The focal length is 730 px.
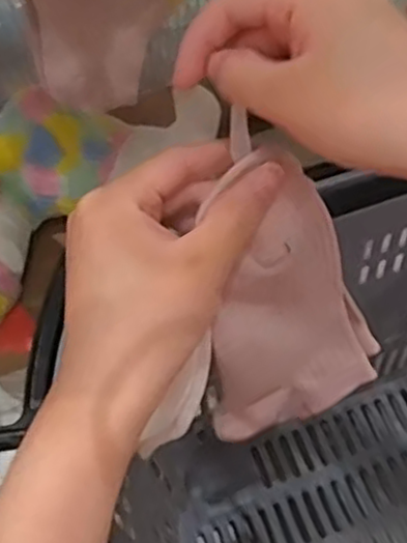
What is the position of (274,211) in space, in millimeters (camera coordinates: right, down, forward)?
(29, -24, 296)

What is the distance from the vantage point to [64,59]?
40.6 cm

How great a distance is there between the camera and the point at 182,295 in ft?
0.90

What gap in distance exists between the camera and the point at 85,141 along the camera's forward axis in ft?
1.89

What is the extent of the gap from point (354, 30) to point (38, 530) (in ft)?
0.65

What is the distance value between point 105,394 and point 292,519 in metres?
0.52

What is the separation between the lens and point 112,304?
27.3 centimetres

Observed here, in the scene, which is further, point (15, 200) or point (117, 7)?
point (15, 200)

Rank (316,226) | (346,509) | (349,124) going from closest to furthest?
(349,124), (316,226), (346,509)

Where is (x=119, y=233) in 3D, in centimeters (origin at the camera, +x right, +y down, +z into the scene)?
(-3.2, -1.4, 27.5)

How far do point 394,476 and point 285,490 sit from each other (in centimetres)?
10.9

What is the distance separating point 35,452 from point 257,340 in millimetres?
132

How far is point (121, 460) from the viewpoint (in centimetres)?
27.0

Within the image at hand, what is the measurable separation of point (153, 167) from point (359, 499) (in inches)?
21.83

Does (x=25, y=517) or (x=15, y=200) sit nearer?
(x=25, y=517)

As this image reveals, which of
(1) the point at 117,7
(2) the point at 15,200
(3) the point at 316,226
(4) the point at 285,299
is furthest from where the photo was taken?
(2) the point at 15,200

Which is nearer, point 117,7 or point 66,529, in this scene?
point 66,529

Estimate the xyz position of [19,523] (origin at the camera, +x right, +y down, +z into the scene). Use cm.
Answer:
(-6.2, 8.5, 25.8)

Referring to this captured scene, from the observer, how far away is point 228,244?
0.924 feet

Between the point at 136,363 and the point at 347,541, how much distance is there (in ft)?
1.75

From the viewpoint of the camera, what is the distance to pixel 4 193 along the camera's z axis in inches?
22.60

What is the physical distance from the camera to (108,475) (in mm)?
267

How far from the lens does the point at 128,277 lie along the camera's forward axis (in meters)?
0.27
